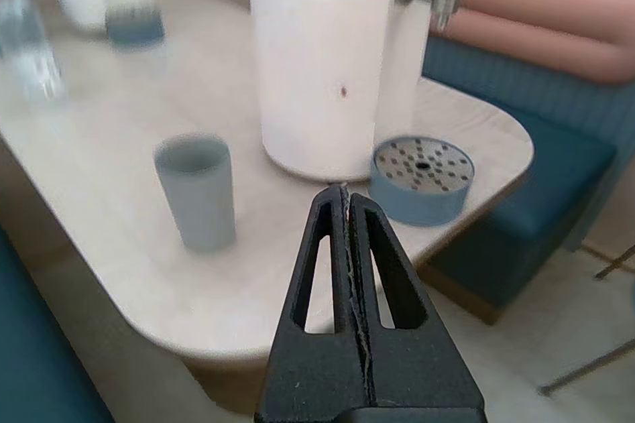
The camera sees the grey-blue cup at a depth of 43.5 centimetres.
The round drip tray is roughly 11.6 centimetres across.
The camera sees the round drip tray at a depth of 52.9 centimetres.
